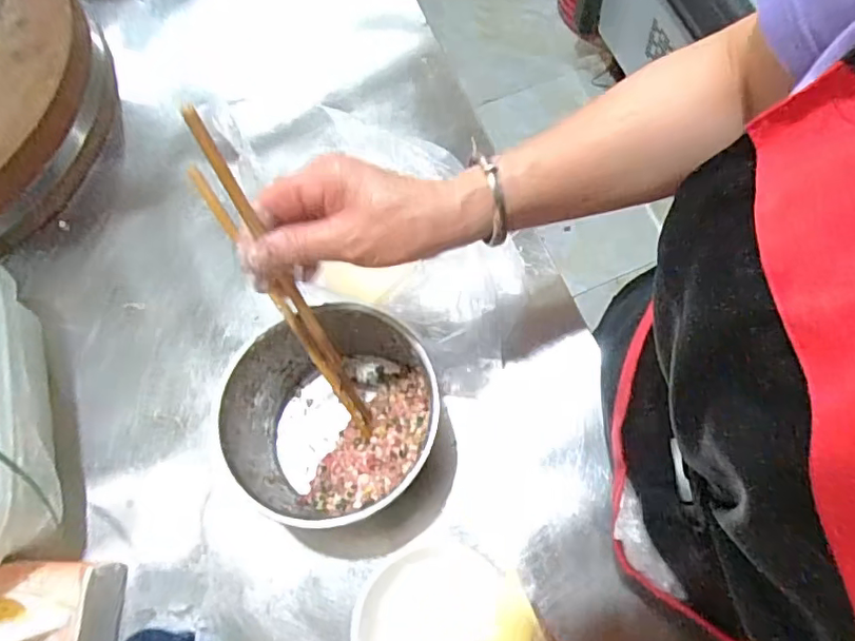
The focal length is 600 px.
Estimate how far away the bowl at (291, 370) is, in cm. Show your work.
Endpoints: (329, 302), (329, 529)
Actual size ≈ 18.5 cm
Size in pixels = 529 - 302 = 227 px
Depth = focal length × actual size / size in pixels = 600 × 18.5 / 227 = 48.9 cm
